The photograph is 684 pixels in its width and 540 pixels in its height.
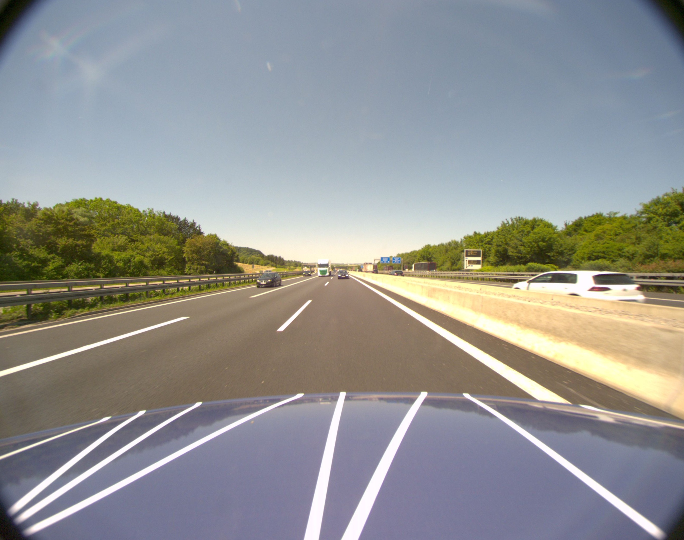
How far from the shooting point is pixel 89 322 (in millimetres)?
8792

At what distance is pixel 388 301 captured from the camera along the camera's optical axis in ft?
38.7

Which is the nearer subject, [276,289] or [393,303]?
[393,303]

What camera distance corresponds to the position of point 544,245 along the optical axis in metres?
45.8

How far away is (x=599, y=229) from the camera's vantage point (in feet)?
139

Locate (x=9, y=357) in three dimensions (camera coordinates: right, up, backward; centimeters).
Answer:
(-719, -183, -517)

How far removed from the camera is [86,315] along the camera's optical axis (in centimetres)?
996

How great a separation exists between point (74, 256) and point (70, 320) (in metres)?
25.9

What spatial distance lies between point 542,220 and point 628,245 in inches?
781

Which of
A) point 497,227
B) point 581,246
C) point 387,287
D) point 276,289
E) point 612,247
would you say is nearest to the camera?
point 387,287

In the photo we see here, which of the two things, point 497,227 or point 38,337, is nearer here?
point 38,337

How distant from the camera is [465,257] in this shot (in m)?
69.0

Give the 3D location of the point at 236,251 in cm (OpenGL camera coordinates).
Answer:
(-2866, 580, -6466)

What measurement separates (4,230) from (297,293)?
27.6 m

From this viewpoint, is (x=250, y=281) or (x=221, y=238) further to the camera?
(x=221, y=238)

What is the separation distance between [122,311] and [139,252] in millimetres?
33745

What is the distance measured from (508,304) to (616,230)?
52571 millimetres

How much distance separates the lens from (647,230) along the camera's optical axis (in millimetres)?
36117

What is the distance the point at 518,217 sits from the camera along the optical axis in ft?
195

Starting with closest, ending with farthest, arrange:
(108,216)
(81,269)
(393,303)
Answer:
1. (393,303)
2. (81,269)
3. (108,216)

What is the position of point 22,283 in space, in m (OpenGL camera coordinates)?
(-25.54, -0.82, -19.10)

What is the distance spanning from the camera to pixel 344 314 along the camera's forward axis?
9.01 metres

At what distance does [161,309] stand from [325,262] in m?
42.8
